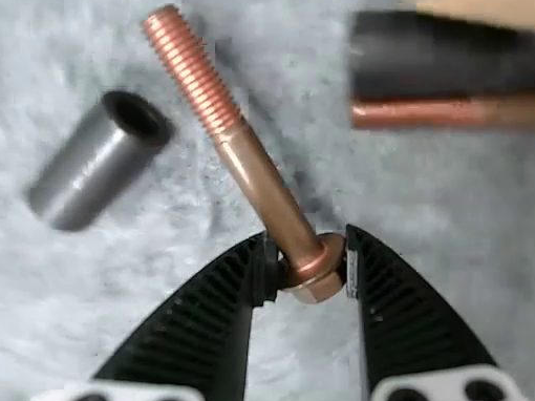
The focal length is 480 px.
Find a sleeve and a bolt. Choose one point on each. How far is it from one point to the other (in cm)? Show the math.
Sleeve: pixel (98, 162), depth: about 12.5 cm
Bolt: pixel (233, 145), depth: about 11.0 cm
Offset in the image plane: about 3.8 cm
Depth offset = 12.5 - 11.0 = 1.5 cm
Straight-line distance = sqrt(offset in the image plane^2 + depth offset^2) = sqrt(3.8^2 + 1.5^2) = 4.1 cm
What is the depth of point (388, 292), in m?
0.10
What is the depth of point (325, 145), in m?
0.13
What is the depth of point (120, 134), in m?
0.12
